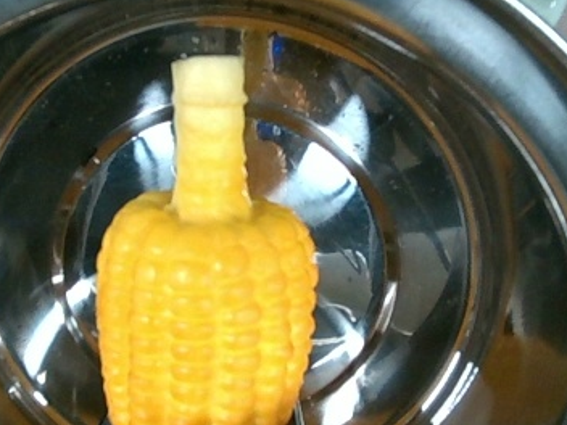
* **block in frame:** No
* **the surface at <147, 285> distance to camera:** 0.119 metres
* **camera range to the pot located at <564, 342>:** 0.176 metres
